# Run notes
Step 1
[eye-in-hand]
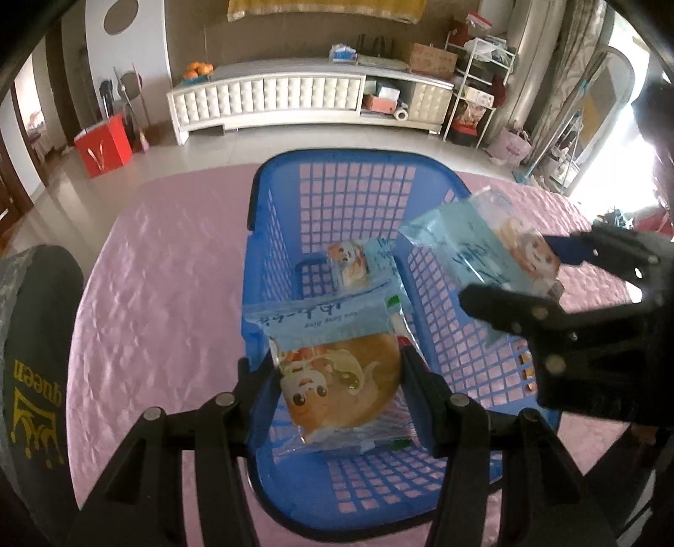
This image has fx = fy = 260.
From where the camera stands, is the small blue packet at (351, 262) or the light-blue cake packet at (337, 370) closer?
The light-blue cake packet is closer.
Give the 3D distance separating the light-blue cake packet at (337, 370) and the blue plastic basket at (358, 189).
About 19.2 centimetres apart.
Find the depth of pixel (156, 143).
Roughly 124.7 centimetres.
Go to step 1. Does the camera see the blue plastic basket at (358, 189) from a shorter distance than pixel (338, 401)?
no
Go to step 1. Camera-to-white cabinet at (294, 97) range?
It's 116.8 centimetres away.
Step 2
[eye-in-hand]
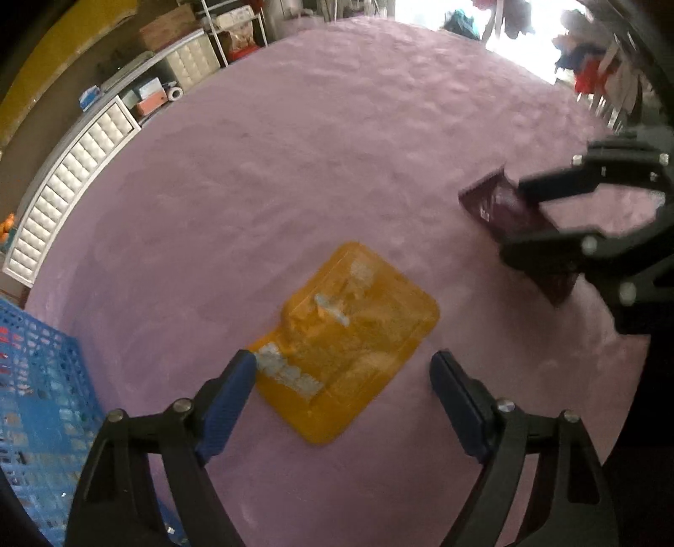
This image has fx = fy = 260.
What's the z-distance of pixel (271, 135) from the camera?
Maybe 18.0 centimetres.
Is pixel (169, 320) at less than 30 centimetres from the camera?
yes
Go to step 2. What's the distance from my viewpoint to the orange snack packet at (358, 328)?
12.3 centimetres, roughly.
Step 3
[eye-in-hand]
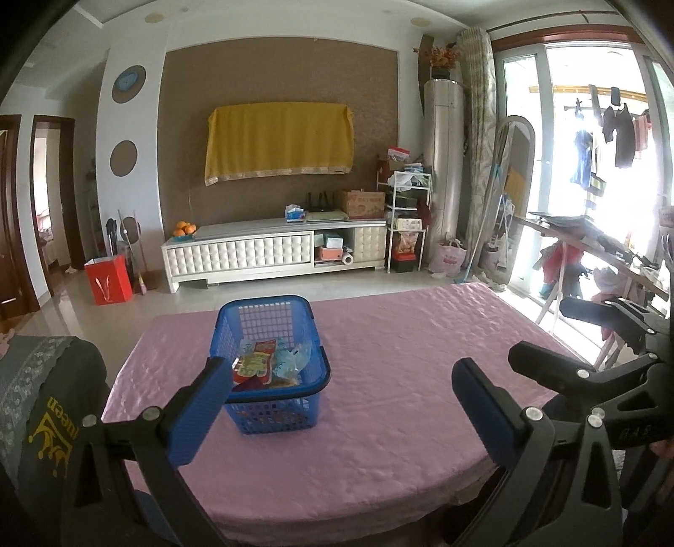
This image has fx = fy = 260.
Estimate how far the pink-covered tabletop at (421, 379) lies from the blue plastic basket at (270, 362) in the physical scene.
It comes to 30.4 centimetres.
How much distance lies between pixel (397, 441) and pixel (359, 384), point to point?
Roughly 14.5 centimetres.
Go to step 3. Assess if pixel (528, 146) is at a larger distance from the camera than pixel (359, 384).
yes
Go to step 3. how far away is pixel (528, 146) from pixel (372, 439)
I get 251.3 centimetres.
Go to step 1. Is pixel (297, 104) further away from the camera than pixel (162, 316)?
yes
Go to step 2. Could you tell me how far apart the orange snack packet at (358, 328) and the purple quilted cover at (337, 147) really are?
Estimated: 12.8 centimetres.
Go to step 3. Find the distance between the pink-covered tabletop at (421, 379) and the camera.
That's 48.4 centimetres.
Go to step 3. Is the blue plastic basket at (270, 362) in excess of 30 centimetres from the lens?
yes
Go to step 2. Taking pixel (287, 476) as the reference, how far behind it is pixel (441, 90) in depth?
Pixel (441, 90) is 9.4 centimetres farther back.
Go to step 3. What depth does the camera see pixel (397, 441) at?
Somewhere near 35.4 centimetres.
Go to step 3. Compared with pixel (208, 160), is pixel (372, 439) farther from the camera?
no
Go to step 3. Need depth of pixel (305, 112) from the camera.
Depth: 169.4 centimetres.
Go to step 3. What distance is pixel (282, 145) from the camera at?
Roughly 175.8 centimetres.
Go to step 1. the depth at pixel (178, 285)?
That's 25.8 centimetres.
